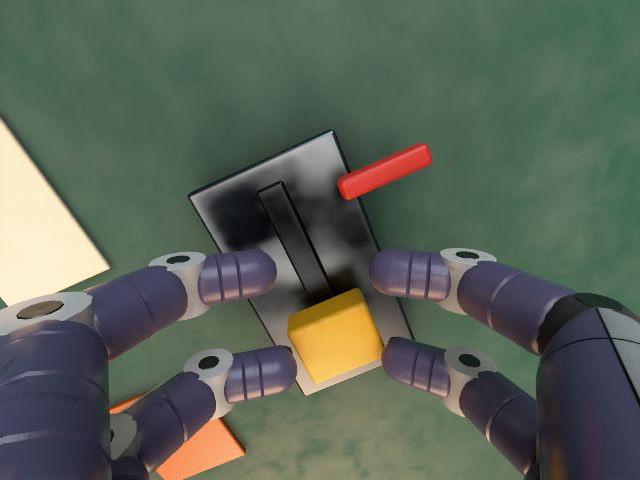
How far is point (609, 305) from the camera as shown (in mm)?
98

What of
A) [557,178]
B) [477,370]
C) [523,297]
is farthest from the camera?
[557,178]

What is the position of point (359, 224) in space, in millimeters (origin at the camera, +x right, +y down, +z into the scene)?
(26, -10, 203)

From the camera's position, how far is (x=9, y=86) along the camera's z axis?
18.0 centimetres

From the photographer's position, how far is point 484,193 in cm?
22.5

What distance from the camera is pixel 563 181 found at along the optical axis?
0.23 metres

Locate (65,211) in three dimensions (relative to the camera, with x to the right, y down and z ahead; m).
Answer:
(-0.167, -0.019, 0.201)

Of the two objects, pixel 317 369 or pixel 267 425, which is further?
pixel 267 425

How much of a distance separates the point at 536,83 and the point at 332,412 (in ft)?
1.00

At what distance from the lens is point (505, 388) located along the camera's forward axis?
5.66 inches

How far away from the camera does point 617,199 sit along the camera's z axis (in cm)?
23.6

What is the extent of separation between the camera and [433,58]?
194mm

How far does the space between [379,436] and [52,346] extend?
11.71 inches

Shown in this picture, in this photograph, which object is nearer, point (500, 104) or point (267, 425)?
point (500, 104)

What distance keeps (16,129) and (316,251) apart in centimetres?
19.9

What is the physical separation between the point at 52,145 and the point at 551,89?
32.6 centimetres

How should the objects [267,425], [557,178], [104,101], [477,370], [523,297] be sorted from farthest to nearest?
1. [267,425]
2. [557,178]
3. [104,101]
4. [477,370]
5. [523,297]

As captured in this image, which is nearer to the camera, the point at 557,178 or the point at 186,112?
the point at 186,112

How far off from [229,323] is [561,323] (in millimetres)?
211

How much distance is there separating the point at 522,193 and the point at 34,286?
35.8cm

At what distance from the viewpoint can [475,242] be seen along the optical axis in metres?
0.24

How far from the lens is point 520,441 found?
12.6 centimetres

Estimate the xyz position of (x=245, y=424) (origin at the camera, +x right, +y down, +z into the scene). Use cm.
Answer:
(-6.7, 16.7, 27.7)
